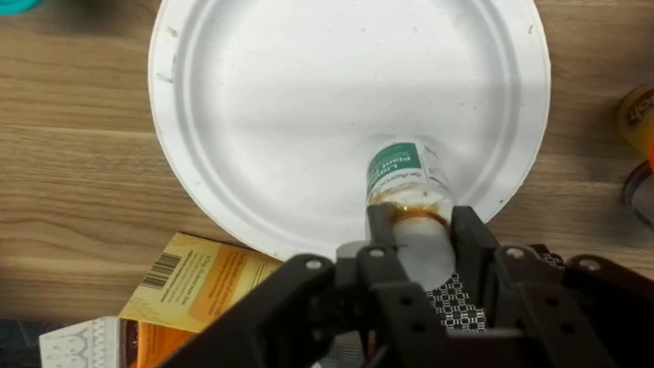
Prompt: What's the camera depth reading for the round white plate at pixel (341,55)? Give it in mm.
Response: Roughly 243 mm

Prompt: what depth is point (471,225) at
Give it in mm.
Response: Roughly 147 mm

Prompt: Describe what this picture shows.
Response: A black gripper holds a small bottle with a white and green label over a round white plate, with a yellow and orange box and other items around it.

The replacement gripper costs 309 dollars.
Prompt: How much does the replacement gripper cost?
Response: 309 dollars

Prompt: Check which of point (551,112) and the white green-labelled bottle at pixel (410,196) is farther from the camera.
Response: Point (551,112)

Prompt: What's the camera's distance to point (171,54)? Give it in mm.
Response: Roughly 234 mm

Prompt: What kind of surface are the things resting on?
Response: They are on a brown surface with a wood-grain look.

